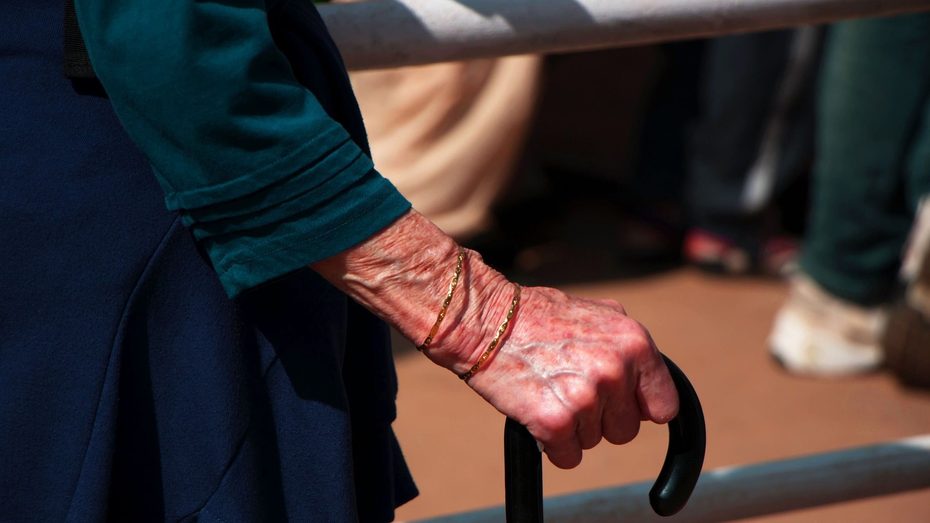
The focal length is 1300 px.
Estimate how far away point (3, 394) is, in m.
0.887
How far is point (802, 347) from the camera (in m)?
1.705
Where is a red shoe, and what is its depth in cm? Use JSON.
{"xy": [715, 253], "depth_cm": 197.6}
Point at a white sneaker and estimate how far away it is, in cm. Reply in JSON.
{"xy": [826, 333], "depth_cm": 169.1}
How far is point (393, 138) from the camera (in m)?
1.896
